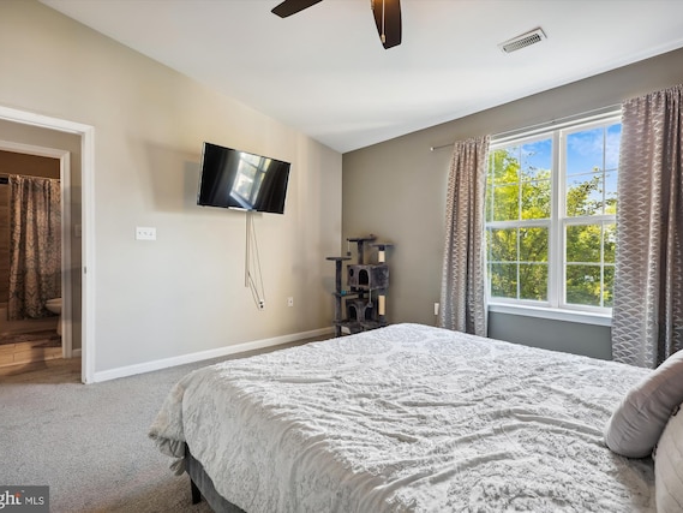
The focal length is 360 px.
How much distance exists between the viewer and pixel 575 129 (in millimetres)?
2792

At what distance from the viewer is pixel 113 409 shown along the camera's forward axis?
2525mm

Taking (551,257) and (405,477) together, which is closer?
(405,477)

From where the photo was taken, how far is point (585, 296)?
277 centimetres

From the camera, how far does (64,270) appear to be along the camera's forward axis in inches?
146

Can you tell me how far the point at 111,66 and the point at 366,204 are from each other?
2809 millimetres

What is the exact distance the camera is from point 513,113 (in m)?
3.10

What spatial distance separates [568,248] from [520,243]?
1.25ft

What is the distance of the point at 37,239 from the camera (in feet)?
16.8

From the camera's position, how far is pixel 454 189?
3.39 metres

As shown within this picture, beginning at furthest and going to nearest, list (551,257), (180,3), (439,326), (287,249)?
(287,249) > (439,326) > (551,257) > (180,3)

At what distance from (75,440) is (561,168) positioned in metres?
3.86

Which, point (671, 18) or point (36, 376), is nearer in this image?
point (671, 18)

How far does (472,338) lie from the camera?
7.09 ft

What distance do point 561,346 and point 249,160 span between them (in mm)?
3249

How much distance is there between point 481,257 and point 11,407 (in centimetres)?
374

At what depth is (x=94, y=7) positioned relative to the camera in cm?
271

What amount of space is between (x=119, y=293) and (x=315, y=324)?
7.25ft

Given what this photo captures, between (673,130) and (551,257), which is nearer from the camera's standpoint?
(673,130)

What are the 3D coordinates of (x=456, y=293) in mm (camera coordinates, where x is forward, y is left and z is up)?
(3352, -1090, -349)

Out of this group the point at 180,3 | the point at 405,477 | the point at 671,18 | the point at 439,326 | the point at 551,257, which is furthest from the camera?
the point at 439,326

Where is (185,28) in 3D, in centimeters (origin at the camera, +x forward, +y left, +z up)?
(276, 119, 174)

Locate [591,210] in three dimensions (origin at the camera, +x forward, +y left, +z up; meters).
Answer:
(2.75, -1.95, 0.36)
